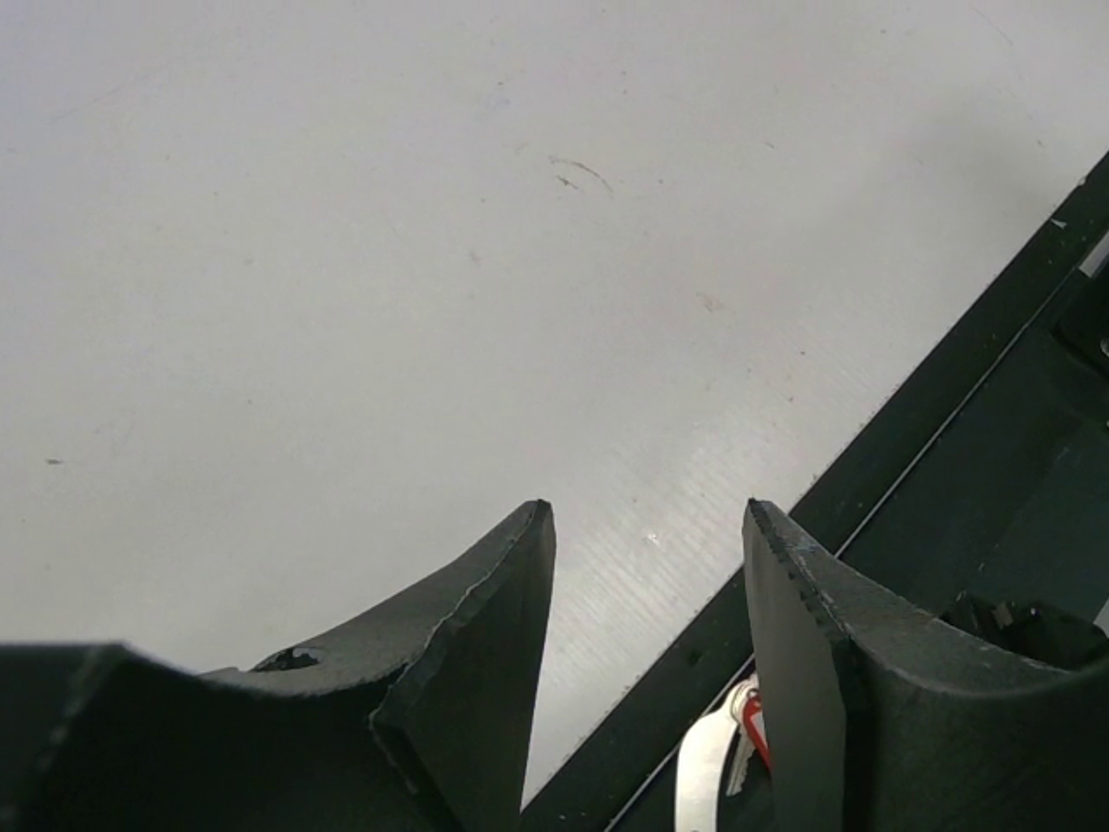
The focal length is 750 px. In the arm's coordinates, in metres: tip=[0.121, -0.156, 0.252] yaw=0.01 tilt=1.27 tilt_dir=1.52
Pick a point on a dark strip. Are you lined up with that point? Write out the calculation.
Dark strip: at (940, 416)
Spot straight below the gripper: (574, 644)
Gap right in the picture ~ 0.211 m
Gap up in the picture ~ 0.135 m
Picture right, in the arm's axes = (cos(yaw), sin(yaw)) = (cos(0.01), sin(0.01)) = (1.000, 0.010)
Picture up, in the arm's axes = (-sin(yaw), cos(yaw)) = (-0.010, 1.000)
Move = gap right * picture right + gap up * picture up = 0.211 * (1.000, 0.010) + 0.135 * (-0.010, 1.000) = (0.210, 0.137) m
Target = tip + move = (0.121, -0.156) + (0.210, 0.137) = (0.331, -0.019) m
Length of the move = sqrt(0.210**2 + 0.137**2) = 0.251 m
Lined up (within 0.02 m)? 0.251 >= 0.02, so no
